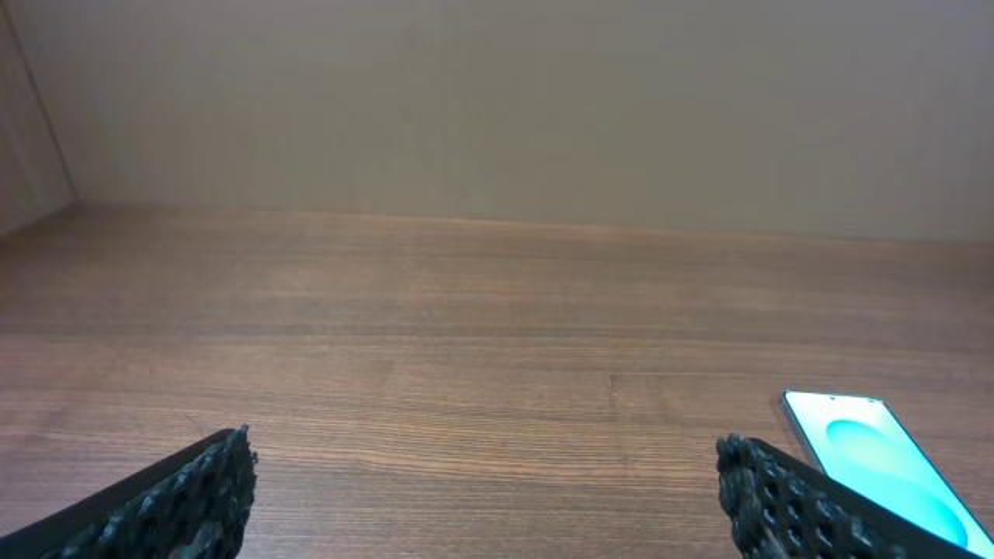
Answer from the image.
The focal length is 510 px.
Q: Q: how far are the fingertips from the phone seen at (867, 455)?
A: 33.1 cm
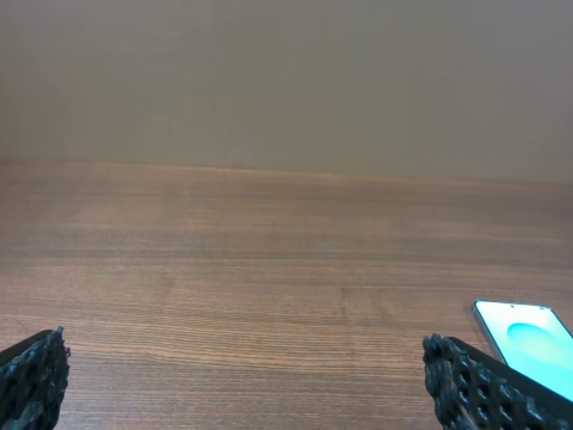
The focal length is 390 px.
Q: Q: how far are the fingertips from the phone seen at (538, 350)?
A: 33.1 cm
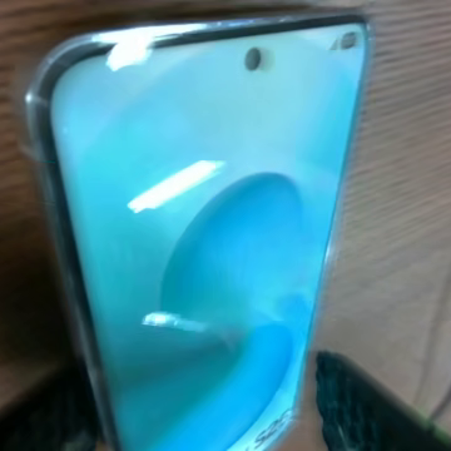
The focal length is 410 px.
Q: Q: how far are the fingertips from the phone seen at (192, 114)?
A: 5.9 cm
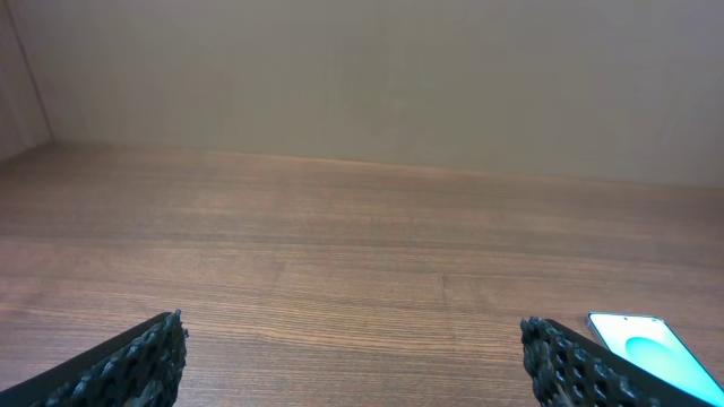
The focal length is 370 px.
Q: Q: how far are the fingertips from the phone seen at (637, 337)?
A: 34.3 cm
